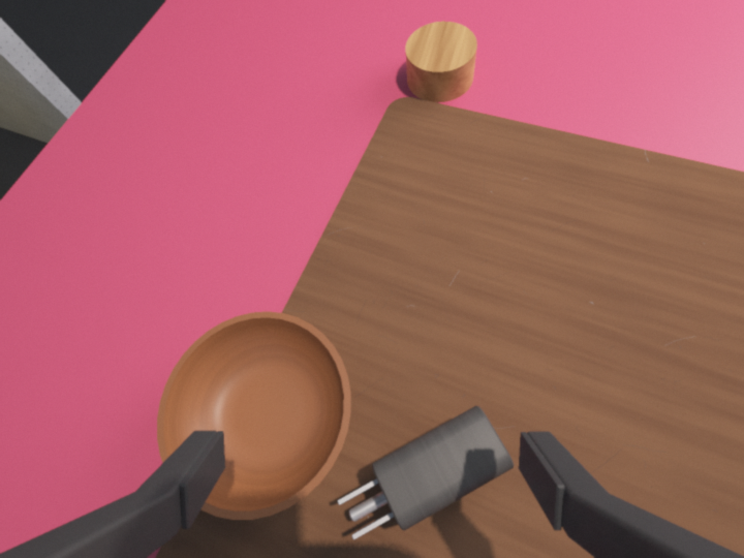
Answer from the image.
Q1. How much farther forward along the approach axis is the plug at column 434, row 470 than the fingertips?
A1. 3.0 centimeters

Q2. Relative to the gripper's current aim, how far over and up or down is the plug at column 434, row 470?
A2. Right by 2.3 centimeters, then down by 2.5 centimeters

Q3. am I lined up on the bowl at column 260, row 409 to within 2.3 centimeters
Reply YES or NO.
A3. NO

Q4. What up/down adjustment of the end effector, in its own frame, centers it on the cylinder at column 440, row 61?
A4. Up by 15.6 centimeters

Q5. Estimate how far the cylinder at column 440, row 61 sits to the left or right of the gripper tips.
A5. Right by 4.0 centimeters

